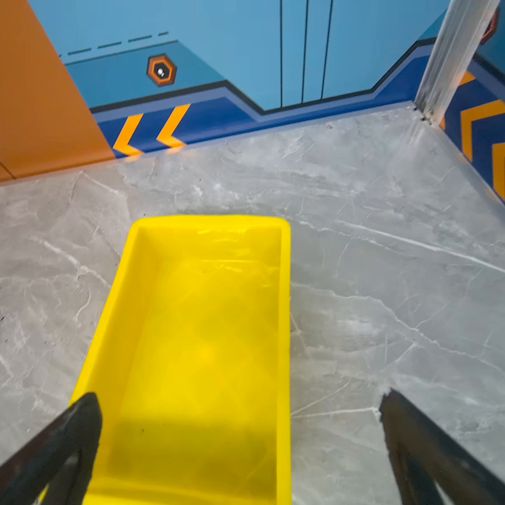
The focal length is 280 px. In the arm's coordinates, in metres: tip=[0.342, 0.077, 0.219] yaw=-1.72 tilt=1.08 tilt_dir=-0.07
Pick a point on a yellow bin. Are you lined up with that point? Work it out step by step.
Yellow bin: pixel (204, 328)
Spot straight below the gripper: (274, 442)
Error right in the picture ≈ -0.074 m
Error up in the picture ≈ 0.101 m
Picture right, in the arm's axes = (cos(yaw), sin(yaw)) = (cos(-1.72), sin(-1.72)) = (-0.149, -0.989)
Picture up, in the arm's axes = (-sin(yaw), cos(yaw)) = (0.989, -0.149)
Move = error right * picture right + error up * picture up = -0.074 * (-0.149, -0.989) + 0.101 * (0.989, -0.149) = (0.111, 0.058) m
New position = tip + move = (0.342, 0.077) + (0.111, 0.058) = (0.453, 0.135) m
Distance to move = sqrt(0.111^2 + 0.058^2) = 0.125 m
Lined up (within 0.02 m)? 0.125 >= 0.02, so no
